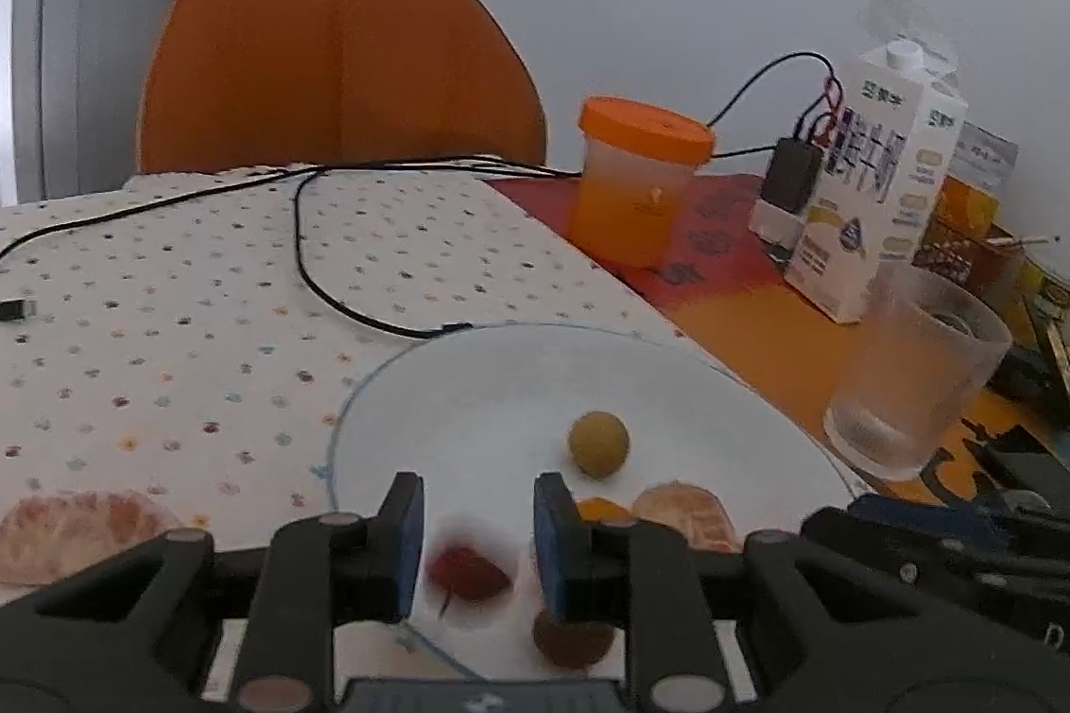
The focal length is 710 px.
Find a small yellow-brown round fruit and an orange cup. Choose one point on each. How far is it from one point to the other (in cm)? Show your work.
Small yellow-brown round fruit: pixel (597, 440), depth ≈ 28.4 cm
Orange cup: pixel (645, 153), depth ≈ 45.9 cm
Gap in the image plane ≈ 17.4 cm
Depth gap = 45.9 − 28.4 = 17.5 cm
Distance = √(gap in the image plane² + depth gap²) = √(17.4² + 17.5²) = 24.7 cm
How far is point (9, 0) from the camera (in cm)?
115.9
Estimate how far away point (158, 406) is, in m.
0.282
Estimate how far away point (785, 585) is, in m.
0.079
